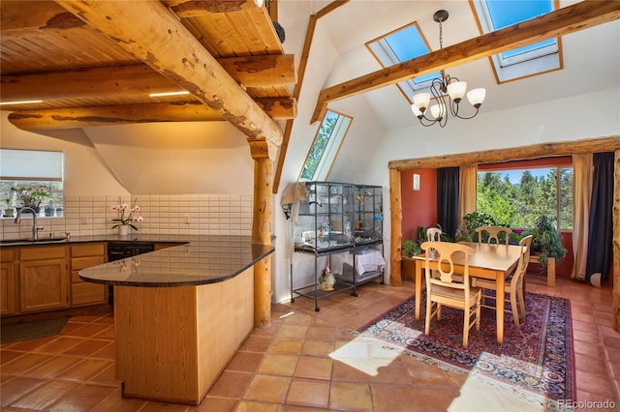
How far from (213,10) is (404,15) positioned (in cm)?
224

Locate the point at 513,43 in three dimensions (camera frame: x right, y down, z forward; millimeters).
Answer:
(1534, -1228, 2125)

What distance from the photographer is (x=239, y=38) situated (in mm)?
1748

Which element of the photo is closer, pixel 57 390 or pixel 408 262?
pixel 57 390

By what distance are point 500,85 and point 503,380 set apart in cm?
318

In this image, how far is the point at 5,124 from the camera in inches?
130

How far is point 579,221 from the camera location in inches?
187

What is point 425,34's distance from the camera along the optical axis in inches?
117

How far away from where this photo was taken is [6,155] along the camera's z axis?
3.37m

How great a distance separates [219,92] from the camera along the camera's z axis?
1838 millimetres

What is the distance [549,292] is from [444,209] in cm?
248

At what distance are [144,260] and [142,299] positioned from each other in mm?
380

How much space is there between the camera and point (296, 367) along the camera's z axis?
2.26 metres

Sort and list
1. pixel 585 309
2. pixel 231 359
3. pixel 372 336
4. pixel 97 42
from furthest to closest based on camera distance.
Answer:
pixel 585 309 > pixel 372 336 > pixel 231 359 > pixel 97 42

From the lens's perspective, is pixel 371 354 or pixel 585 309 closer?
pixel 371 354

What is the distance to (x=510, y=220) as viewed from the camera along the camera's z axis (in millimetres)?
5793

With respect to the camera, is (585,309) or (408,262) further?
(408,262)

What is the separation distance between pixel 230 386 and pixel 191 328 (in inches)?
22.6

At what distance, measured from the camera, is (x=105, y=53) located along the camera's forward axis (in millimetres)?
2074

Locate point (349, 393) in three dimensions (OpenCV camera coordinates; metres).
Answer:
(0.27, 1.30, 1.95)

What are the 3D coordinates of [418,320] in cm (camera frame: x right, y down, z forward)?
(123, 129, 318)

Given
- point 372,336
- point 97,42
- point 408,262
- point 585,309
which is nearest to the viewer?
point 97,42

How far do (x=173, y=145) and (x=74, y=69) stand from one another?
4.33ft
